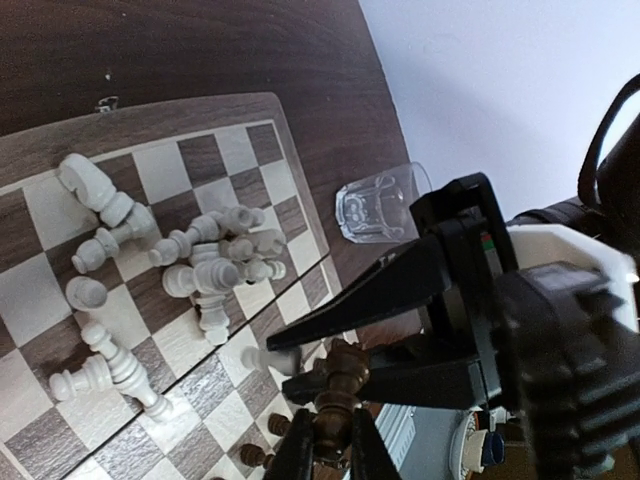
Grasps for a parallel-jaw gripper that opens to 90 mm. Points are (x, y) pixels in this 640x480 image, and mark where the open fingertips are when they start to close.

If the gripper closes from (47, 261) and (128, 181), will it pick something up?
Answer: Yes

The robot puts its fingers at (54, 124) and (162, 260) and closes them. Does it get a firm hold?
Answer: No

